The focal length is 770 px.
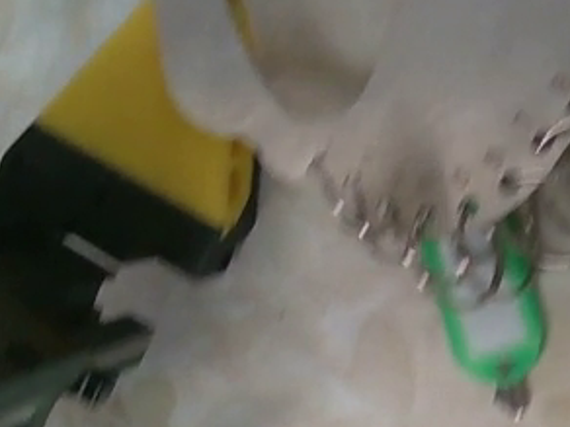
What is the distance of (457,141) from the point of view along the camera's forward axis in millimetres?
156

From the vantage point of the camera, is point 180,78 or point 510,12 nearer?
point 510,12

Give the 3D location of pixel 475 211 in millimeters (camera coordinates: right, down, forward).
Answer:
(39, -1, 154)

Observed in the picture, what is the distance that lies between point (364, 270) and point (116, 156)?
0.071 m

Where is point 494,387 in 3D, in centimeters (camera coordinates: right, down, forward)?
(4.6, 3.8, 16.1)

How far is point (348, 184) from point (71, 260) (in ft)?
0.262

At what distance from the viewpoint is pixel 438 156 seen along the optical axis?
15.8cm

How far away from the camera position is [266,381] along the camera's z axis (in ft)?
0.711

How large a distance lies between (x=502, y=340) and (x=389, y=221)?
35 mm

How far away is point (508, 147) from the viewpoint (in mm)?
149

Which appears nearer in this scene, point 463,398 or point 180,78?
point 463,398

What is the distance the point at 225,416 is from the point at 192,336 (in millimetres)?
29

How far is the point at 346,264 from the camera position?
19.7 cm

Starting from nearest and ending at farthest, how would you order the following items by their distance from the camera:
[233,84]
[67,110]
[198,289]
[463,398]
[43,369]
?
[43,369]
[463,398]
[233,84]
[67,110]
[198,289]

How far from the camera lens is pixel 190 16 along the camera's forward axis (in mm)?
197

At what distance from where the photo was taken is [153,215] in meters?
0.209

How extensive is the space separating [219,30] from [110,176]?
48 mm

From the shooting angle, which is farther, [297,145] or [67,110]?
[67,110]

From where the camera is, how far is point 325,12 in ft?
0.691

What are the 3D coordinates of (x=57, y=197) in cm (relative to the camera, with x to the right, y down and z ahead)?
(-5.9, -0.3, 21.6)

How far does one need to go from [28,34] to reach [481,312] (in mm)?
247

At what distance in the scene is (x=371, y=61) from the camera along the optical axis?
196mm

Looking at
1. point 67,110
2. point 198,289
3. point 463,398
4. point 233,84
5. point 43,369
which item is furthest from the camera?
point 198,289
